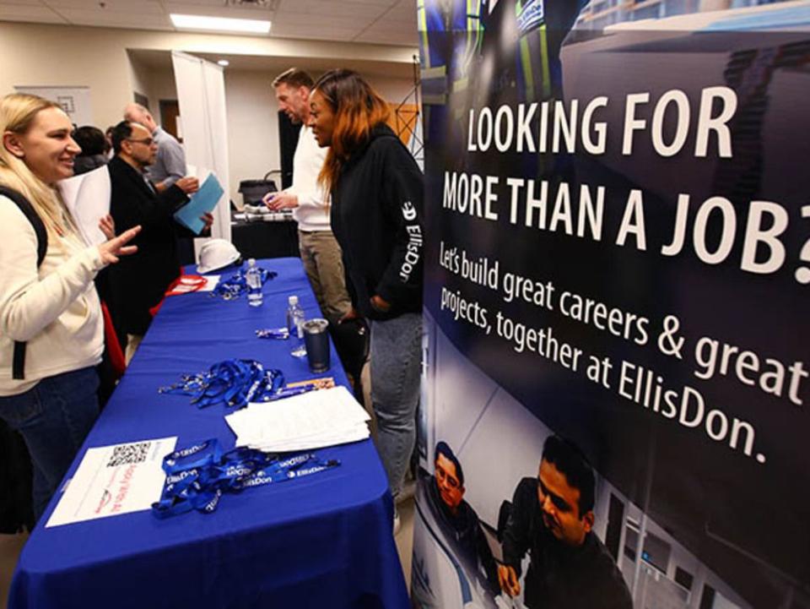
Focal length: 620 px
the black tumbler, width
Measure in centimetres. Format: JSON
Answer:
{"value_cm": 8}
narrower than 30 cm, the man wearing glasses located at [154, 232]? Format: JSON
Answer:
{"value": false}
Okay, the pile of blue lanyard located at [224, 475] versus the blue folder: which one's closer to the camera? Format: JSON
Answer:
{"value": "pile of blue lanyard"}
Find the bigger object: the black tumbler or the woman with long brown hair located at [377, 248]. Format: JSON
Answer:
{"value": "woman with long brown hair"}
